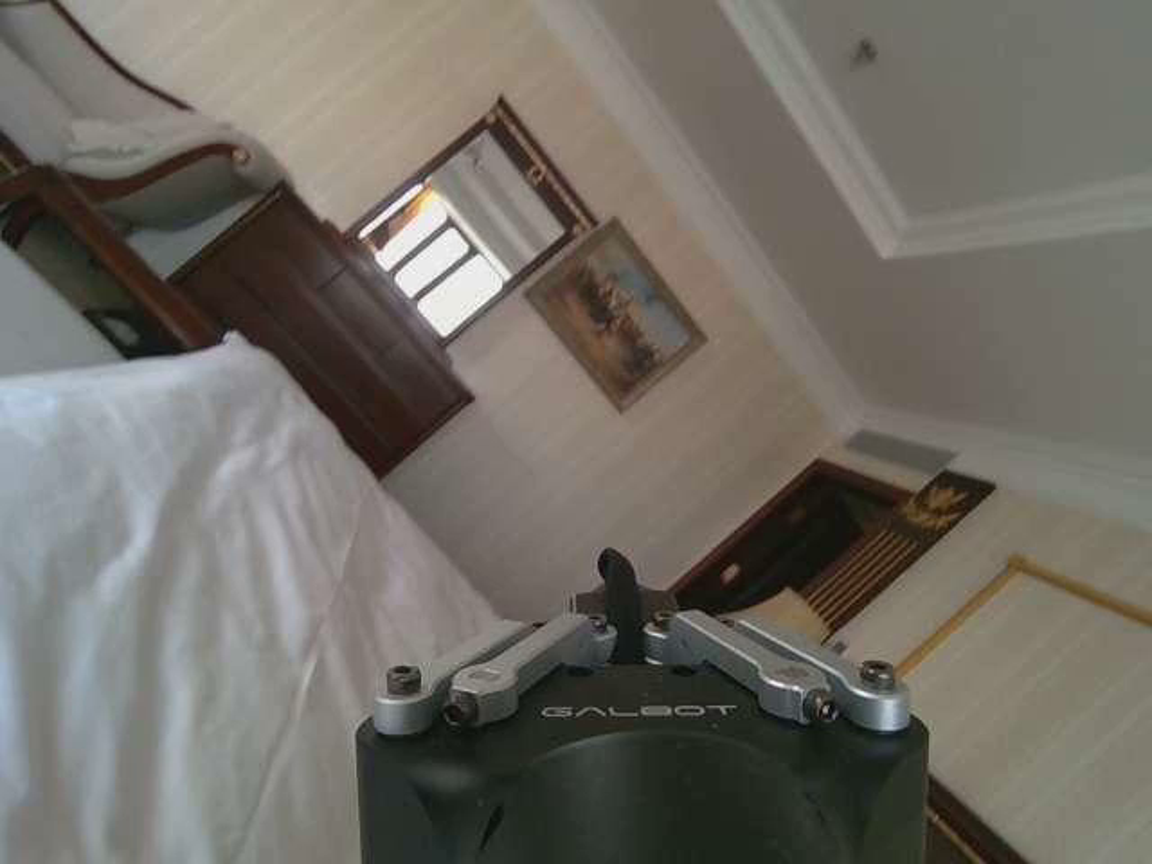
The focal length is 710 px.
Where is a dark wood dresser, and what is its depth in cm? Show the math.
Position in the image: (281, 279)
Opposite edges: (228, 229), (431, 432)
Span in the image = sqrt((431 - 228)^2 + (432 - 229)^2) = 287 px
Actual span: about 113.8 cm
Depth = focal length * actual span / span in the image = 710 * 113.8 / 287 = 281.5 cm
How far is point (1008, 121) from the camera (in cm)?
208.2
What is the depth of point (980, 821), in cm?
190.0
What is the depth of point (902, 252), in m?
2.74
